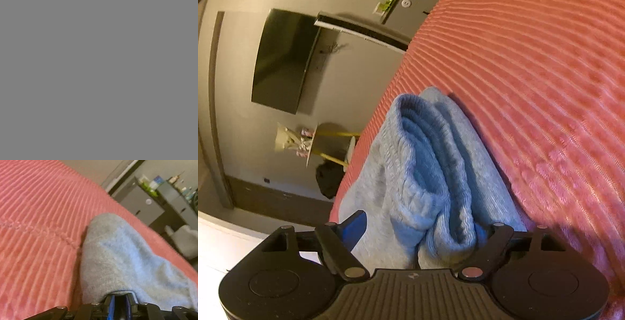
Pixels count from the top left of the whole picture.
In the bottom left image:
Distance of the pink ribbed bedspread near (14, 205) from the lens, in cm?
Its depth is about 23.4 cm.

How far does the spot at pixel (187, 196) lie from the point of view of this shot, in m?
Roughly 1.545 m.

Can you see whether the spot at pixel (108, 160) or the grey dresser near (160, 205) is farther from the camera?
Looks like the spot at pixel (108, 160).

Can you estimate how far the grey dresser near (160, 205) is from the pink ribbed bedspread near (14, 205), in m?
Around 1.397 m.

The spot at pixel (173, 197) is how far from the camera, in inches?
It's roughly 53.1 in from the lens.

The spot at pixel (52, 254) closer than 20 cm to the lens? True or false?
False.

